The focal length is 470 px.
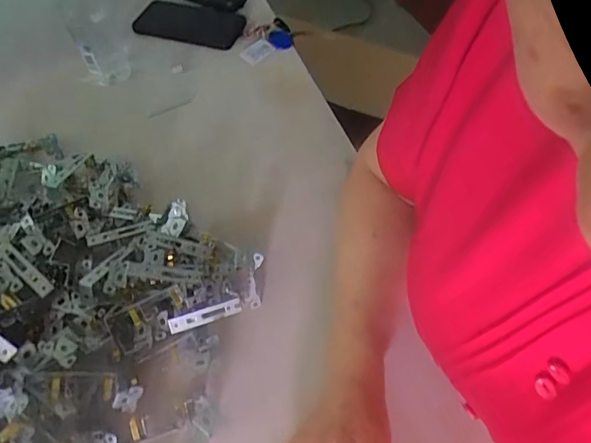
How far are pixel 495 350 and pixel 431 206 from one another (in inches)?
3.88

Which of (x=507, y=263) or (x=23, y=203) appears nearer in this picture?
(x=507, y=263)

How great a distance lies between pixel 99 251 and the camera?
49.3cm

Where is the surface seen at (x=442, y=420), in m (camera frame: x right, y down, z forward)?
(0.128, 0.174, 0.411)

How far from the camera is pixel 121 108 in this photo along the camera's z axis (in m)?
0.708

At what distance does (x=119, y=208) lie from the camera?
0.499 metres

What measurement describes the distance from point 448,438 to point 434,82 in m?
0.298

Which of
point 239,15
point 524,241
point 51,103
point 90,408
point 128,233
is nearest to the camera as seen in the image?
point 524,241

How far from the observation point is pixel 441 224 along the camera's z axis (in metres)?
0.308

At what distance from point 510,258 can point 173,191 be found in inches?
16.43

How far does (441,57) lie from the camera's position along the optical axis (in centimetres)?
29.7

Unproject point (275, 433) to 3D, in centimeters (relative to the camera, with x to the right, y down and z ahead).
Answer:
(-1.7, 18.3, 40.9)

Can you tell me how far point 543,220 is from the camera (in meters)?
0.242

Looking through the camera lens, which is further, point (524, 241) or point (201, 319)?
point (201, 319)

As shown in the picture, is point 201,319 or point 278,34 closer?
point 201,319

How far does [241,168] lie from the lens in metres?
0.615

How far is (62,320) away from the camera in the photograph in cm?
44.3

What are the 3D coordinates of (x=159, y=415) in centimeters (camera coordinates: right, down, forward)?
(-12.1, 17.2, 41.7)

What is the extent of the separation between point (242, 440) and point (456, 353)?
0.690ft

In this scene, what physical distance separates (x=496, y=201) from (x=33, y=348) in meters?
0.381

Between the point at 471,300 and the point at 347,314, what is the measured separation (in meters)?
0.143

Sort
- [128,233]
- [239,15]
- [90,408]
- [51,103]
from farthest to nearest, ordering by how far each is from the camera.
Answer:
[239,15]
[51,103]
[128,233]
[90,408]

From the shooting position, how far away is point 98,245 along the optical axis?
1.599 ft
